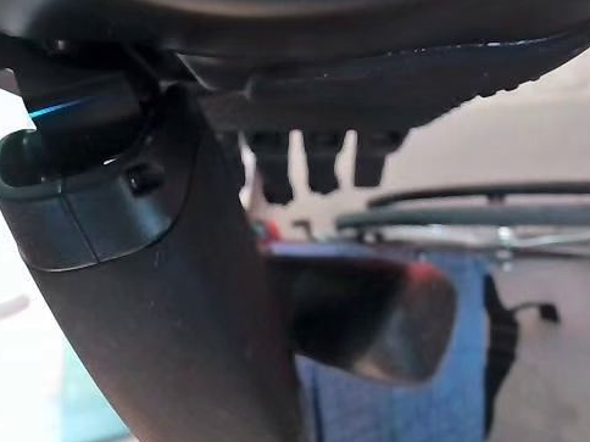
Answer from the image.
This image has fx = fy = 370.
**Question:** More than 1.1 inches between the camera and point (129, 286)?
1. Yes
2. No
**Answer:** 1

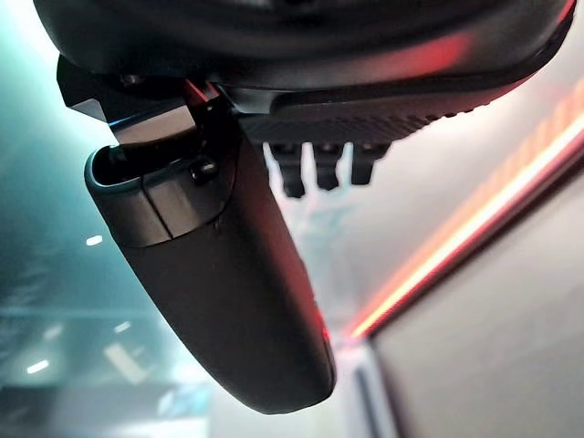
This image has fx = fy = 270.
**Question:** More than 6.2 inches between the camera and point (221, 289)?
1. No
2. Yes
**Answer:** 1

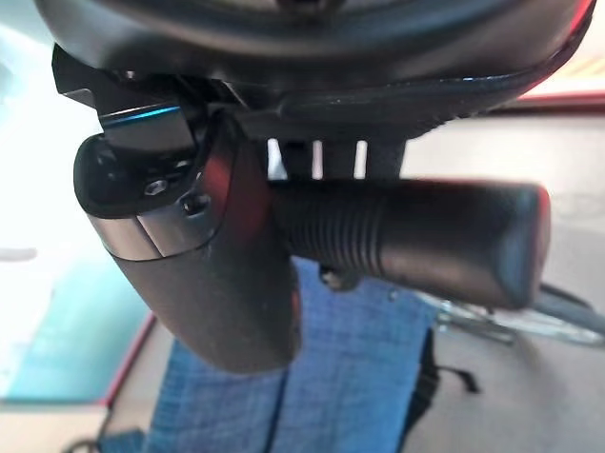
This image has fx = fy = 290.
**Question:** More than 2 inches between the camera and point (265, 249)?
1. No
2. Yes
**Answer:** 2

